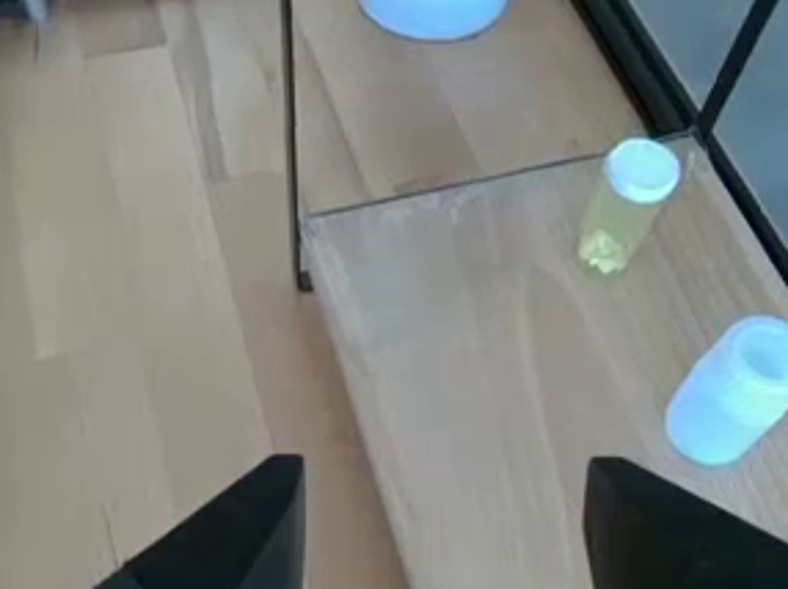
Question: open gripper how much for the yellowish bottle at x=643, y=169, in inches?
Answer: 1.0 in

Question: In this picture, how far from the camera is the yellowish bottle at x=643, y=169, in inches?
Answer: 13.3 in

